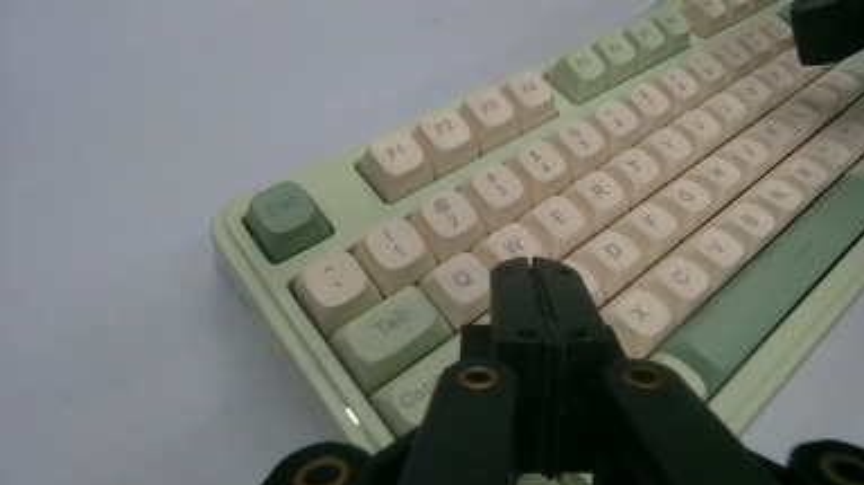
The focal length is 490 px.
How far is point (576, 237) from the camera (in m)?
0.15
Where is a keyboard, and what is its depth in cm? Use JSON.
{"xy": [723, 174], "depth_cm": 16.8}
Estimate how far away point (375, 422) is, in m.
0.12
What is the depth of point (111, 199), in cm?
17.9
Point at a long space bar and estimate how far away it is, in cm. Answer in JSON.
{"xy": [711, 344], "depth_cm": 13.3}
